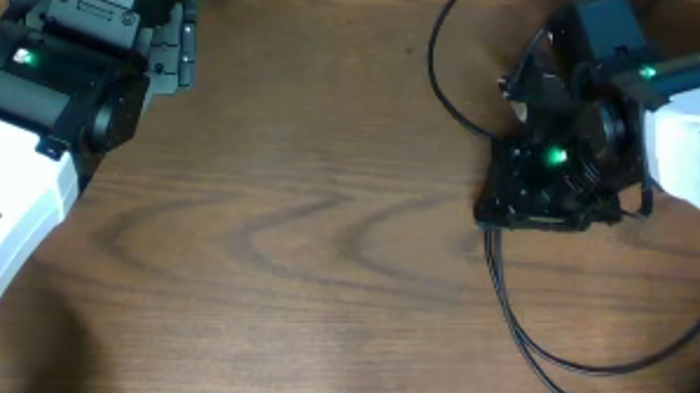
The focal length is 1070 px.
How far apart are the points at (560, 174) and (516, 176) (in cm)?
3.6
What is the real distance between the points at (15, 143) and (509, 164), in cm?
42.0
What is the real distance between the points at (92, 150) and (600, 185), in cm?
38.6
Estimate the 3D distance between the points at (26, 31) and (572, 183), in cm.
41.7
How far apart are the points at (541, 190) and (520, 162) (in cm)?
2.6
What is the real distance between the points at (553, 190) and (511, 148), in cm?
4.4
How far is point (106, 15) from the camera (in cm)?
55.9
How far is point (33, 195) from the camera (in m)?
0.483
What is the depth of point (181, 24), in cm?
69.2
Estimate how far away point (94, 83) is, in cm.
51.0
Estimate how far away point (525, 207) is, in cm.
77.8
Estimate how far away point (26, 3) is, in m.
0.675
